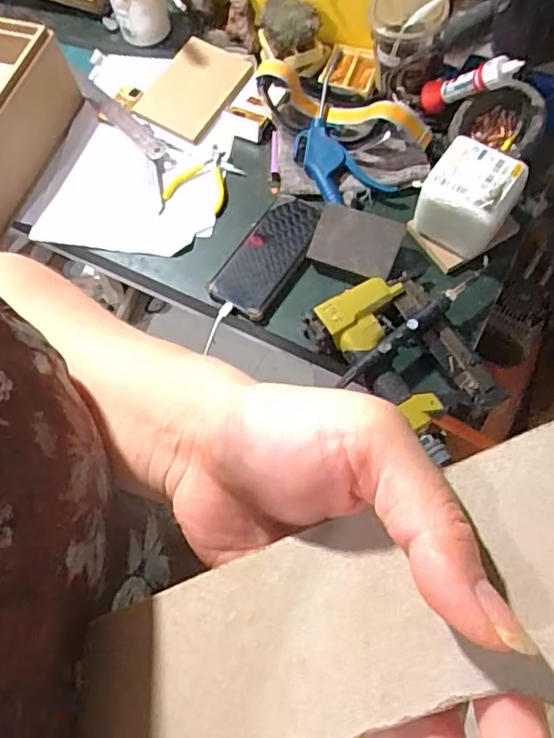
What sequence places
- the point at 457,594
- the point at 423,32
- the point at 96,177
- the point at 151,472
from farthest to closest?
the point at 96,177 > the point at 423,32 > the point at 151,472 > the point at 457,594

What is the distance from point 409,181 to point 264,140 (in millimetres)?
205

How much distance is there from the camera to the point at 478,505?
6.04 inches

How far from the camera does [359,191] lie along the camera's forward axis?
2.397 feet

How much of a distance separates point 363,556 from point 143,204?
0.689m

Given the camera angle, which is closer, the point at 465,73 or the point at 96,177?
the point at 465,73

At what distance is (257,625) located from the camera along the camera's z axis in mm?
173

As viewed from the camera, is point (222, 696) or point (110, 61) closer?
point (222, 696)

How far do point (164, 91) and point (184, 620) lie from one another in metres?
0.841

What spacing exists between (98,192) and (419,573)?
0.774m

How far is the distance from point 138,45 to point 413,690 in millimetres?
973

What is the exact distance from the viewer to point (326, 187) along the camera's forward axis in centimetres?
72.9

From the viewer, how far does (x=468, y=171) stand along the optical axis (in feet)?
2.042

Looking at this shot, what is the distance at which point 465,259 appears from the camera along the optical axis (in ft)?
2.224

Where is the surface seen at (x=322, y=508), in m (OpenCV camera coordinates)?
(0.013, 0.039, 0.166)

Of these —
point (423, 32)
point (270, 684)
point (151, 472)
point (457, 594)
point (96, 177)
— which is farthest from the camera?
point (96, 177)

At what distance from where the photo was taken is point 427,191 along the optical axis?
636 mm

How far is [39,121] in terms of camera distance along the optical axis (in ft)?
2.652

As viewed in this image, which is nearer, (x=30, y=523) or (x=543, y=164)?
(x=30, y=523)

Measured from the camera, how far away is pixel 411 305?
2.134 ft

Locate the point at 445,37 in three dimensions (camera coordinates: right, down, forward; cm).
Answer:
(20.1, -39.4, 69.9)

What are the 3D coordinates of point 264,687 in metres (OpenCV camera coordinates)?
(-0.004, 0.090, 0.165)

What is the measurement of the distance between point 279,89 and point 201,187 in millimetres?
168
